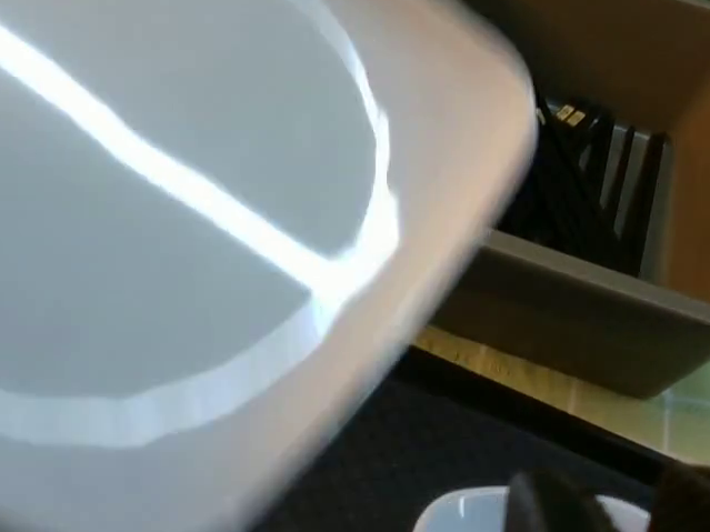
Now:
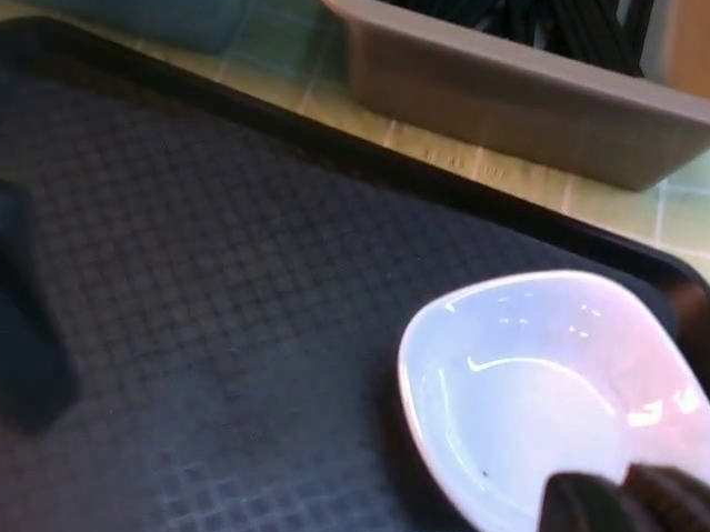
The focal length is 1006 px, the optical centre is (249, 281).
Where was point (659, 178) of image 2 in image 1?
[664, 386]
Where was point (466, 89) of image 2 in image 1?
[472, 283]
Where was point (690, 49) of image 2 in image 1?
[687, 266]
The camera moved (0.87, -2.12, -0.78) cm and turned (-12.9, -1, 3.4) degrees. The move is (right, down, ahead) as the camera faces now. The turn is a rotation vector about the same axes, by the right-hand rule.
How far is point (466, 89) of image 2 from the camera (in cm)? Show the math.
In image 1: (472, 283)
Lens distortion: small
Without the rotation = (472, 283) rotated by (12.9, 1, -3.4) degrees = (490, 38)
Disparity in y = 38 - 89 = -51 px
Pixels from centre = 38 - 281 = -243 px
Depth = (focal length * move down - pixels from centre * move ahead) / disparity = (1006 * (-2.12) - (-243) * (-0.78)) / (-51) = (-2132.72 - 189.54) / (-51) = -2322.26 / (-51) = 45.5 cm
